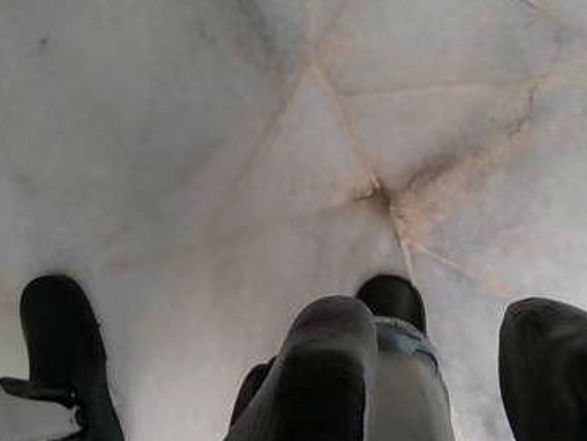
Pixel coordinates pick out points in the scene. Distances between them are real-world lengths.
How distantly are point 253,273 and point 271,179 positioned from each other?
3.60 inches

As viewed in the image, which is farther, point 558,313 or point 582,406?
point 558,313

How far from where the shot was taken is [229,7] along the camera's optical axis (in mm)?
646

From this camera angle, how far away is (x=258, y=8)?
641mm

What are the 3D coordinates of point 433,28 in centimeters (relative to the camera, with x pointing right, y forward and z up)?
(13.1, 61.4, 17.7)

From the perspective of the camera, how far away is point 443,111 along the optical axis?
0.610m

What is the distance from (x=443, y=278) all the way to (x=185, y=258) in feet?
0.814

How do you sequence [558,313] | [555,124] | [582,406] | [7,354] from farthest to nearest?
[7,354] → [555,124] → [558,313] → [582,406]

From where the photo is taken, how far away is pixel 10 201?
0.676 m

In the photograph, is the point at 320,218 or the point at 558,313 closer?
the point at 558,313

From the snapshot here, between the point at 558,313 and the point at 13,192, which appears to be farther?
the point at 13,192

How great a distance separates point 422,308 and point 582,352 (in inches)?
21.38

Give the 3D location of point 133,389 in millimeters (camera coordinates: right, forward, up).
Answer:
(-157, 651, -169)

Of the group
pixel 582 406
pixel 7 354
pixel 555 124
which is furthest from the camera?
pixel 7 354

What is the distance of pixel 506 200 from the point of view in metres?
0.598

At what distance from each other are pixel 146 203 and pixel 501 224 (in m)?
0.340

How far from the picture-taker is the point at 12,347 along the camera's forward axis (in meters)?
0.673

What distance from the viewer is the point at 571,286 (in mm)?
586

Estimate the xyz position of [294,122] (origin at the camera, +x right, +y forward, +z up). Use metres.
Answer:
(0.002, 0.632, 0.092)

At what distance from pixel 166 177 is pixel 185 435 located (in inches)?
9.97

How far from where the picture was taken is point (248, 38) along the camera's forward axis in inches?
25.27

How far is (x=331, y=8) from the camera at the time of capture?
2.068ft

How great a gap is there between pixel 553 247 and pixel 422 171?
0.459 ft
